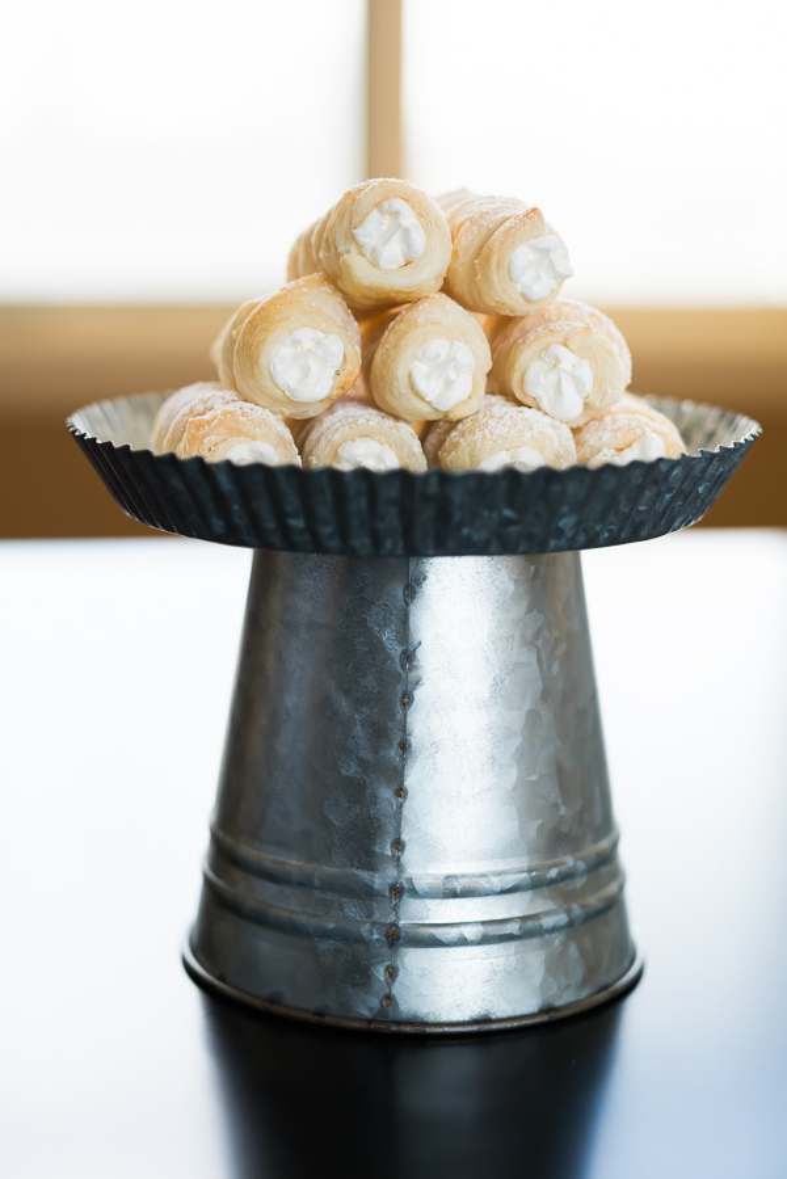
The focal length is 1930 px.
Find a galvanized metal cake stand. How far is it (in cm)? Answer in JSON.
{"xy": [416, 727], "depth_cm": 66.2}
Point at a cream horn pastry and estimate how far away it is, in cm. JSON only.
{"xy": [378, 245], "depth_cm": 64.5}
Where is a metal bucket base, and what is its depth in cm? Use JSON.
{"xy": [419, 1028], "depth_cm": 66.5}
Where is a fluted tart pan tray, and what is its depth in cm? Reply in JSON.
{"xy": [409, 499], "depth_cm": 58.6}
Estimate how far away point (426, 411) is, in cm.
65.1
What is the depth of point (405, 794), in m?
0.663
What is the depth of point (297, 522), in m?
0.598
